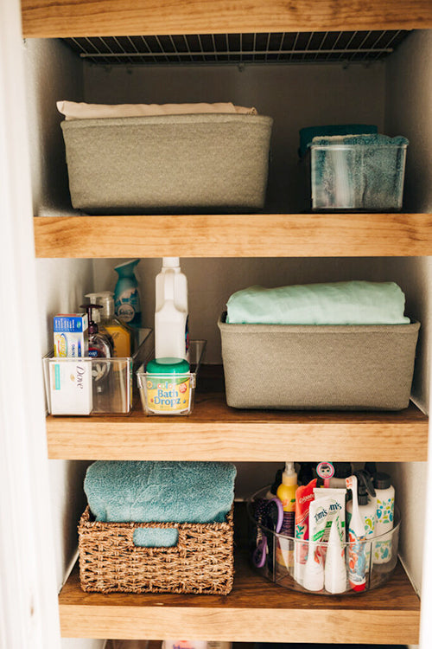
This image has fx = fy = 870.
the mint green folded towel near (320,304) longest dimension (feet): 0.9
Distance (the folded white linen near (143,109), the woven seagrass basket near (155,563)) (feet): 2.5
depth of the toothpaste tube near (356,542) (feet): 4.9
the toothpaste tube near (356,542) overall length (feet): 0.6
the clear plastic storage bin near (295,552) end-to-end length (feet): 0.8
